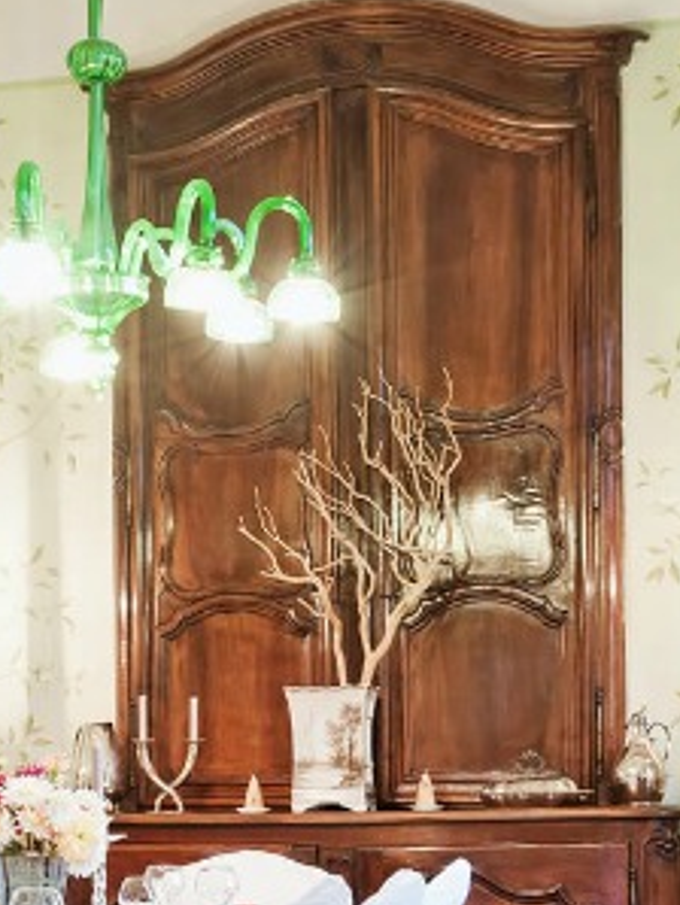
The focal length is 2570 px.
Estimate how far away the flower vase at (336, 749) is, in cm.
697.3
